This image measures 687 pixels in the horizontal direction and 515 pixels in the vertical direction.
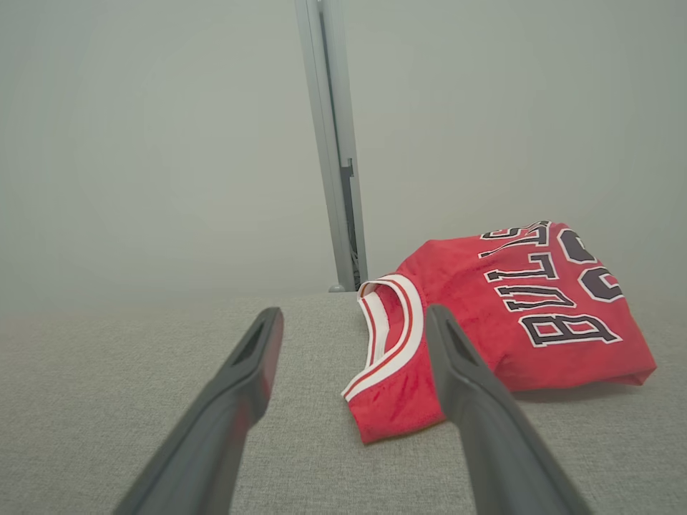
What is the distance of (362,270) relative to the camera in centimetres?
77.2

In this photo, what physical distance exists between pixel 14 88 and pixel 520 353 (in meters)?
0.960

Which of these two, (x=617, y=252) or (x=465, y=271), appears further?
(x=617, y=252)

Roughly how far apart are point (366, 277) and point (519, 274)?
1.607 ft

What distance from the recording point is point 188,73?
2.068 ft

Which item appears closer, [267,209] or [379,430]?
[379,430]

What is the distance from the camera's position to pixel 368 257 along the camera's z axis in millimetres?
757

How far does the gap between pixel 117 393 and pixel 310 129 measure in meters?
0.512

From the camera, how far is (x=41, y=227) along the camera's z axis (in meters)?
0.795

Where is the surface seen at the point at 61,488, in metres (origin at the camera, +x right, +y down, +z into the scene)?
(-0.198, 0.162, 0.240)

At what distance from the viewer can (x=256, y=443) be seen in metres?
0.253

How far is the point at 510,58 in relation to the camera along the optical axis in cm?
56.8

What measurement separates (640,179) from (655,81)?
0.547 ft

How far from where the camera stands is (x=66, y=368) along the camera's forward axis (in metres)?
0.379

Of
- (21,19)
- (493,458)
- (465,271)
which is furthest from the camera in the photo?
(21,19)

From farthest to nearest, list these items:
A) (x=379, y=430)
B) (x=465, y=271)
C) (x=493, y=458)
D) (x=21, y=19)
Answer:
(x=21, y=19)
(x=465, y=271)
(x=379, y=430)
(x=493, y=458)

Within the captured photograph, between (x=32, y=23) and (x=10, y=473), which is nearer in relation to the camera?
(x=10, y=473)

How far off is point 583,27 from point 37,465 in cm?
85.4

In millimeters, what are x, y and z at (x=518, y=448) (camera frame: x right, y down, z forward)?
(31, 34, 61)

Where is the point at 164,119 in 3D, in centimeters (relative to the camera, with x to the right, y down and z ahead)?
(-34.0, -26.4, 66.8)

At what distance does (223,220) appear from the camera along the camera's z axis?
0.745m

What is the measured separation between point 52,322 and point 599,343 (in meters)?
0.676

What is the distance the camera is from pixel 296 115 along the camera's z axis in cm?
64.6
